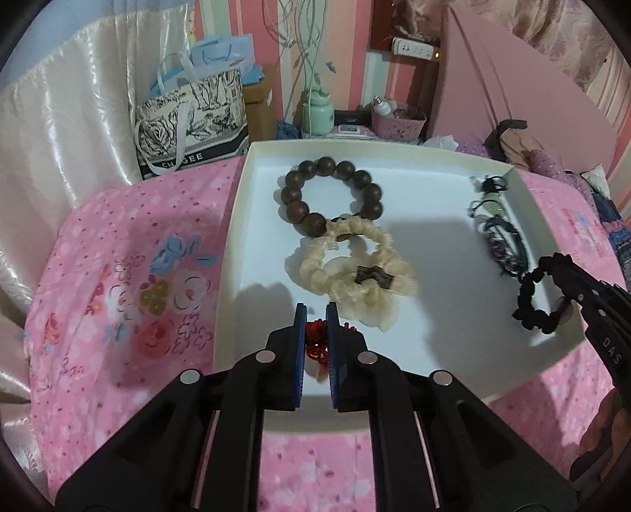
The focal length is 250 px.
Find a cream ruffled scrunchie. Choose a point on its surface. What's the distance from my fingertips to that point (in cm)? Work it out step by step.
Where the fingertips would meet: at (314, 315), depth ≈ 13.1 cm
Cream ruffled scrunchie: at (366, 303), depth ≈ 15.6 cm
Ahead = object depth − fingertip depth = 15.6 − 13.1 = 2.5 cm
Right of the fingertips ≈ 3.4 cm
Down from the fingertips ≈ -0.1 cm
Total distance = √(ahead² + right² + down²) = √(2.5² + 3.4² + (-0.1)²) = 4.2 cm
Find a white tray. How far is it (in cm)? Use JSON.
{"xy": [458, 326], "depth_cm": 16.4}
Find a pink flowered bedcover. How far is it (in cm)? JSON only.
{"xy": [121, 315], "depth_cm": 14.8}
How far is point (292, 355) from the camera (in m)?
0.078
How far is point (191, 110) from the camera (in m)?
0.365
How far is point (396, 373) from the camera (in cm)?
6.5
